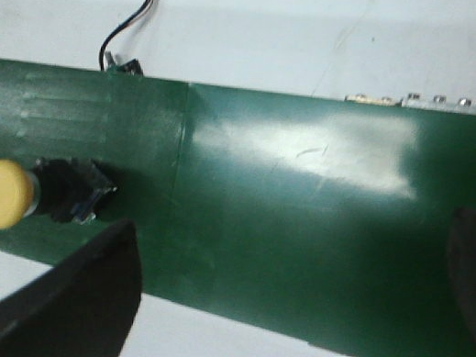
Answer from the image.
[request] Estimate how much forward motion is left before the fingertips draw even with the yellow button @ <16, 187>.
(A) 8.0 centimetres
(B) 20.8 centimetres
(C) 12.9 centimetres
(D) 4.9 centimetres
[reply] (C)
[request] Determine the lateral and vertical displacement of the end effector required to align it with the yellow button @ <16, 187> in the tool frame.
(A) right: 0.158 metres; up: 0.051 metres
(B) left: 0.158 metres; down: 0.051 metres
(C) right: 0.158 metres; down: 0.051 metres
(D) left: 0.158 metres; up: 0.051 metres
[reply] (B)
